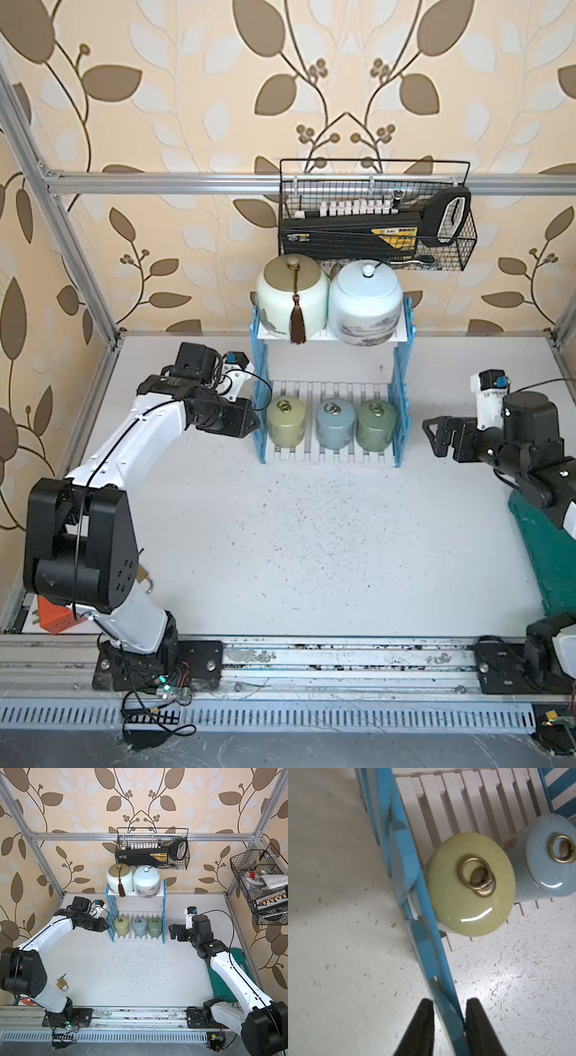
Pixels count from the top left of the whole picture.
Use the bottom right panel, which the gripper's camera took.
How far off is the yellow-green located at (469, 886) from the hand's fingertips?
About 73 millimetres.

